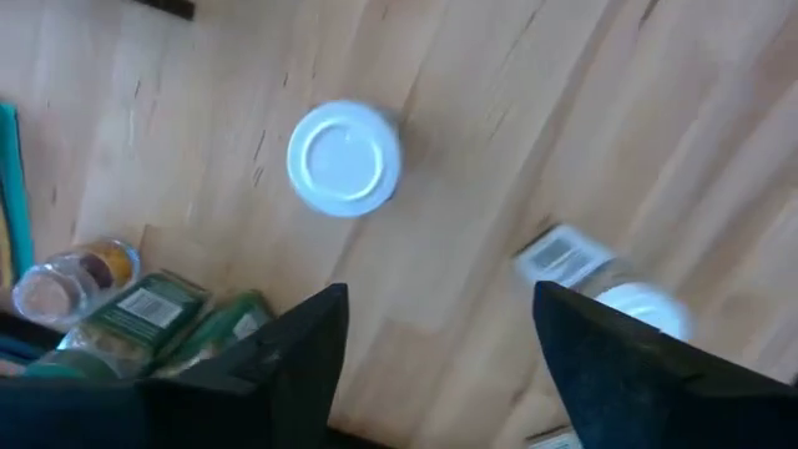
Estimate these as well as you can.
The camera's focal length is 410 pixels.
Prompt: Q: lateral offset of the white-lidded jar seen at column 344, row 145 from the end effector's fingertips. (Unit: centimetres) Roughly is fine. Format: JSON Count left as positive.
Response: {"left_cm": 3}

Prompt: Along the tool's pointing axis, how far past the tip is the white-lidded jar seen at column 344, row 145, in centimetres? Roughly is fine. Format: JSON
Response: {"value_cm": 6}

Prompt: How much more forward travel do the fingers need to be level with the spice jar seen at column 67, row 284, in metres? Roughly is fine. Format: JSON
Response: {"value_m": 0.11}

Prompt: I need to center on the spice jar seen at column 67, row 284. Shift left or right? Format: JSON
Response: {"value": "left"}

